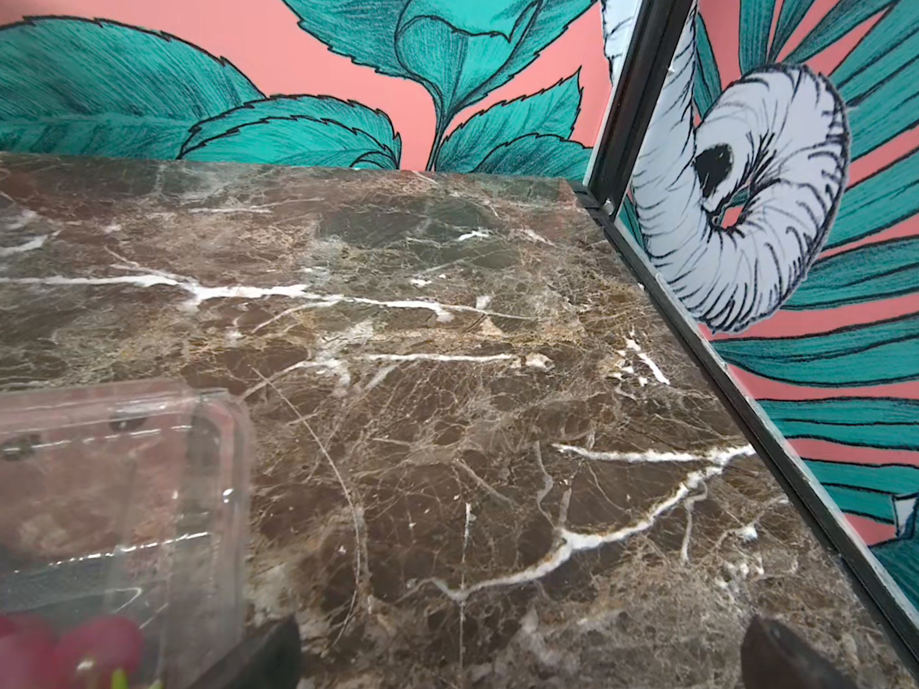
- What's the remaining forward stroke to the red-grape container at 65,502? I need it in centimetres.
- 6.8 centimetres.
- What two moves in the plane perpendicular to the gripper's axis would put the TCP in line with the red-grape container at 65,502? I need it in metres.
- 0.170 metres to the left, then 0.024 metres down.
